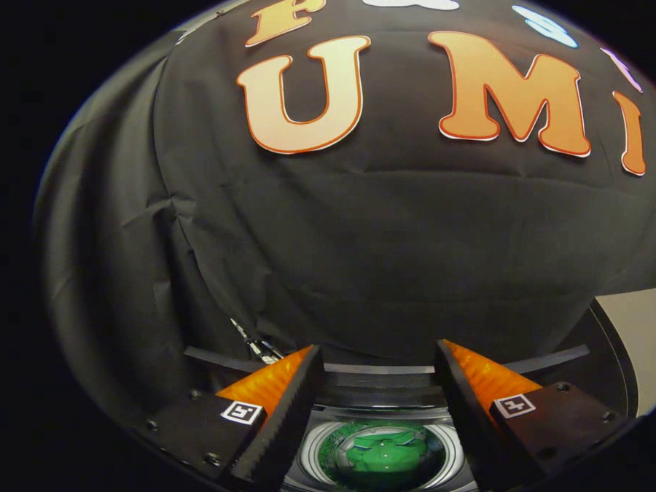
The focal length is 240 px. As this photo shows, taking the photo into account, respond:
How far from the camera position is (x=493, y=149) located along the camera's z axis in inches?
12.97

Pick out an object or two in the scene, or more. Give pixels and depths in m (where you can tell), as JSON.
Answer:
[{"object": "top-loading washing machine", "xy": [312, 489]}, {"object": "small metal clip", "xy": [259, 347], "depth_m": 0.719}, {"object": "green garment", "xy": [381, 456]}, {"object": "raised lid", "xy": [377, 383]}]

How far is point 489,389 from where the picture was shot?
0.068 metres

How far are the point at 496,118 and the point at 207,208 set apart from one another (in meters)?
0.728

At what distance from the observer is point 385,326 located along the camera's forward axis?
2.074 ft

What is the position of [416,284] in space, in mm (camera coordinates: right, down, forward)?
(213, 109, 536)

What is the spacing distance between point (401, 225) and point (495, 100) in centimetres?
37.3

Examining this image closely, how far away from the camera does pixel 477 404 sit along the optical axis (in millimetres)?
60

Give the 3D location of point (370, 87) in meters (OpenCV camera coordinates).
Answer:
(0.059, -0.351, 0.346)

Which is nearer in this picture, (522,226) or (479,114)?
(479,114)

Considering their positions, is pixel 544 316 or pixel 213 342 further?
pixel 213 342

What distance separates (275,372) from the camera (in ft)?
0.375

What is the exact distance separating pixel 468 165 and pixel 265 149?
0.440m

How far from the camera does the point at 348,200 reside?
0.494 meters

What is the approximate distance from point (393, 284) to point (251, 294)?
448 millimetres

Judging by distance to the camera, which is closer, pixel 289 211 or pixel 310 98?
pixel 310 98

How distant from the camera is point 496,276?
0.452 metres

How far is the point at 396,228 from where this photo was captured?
48.8 cm
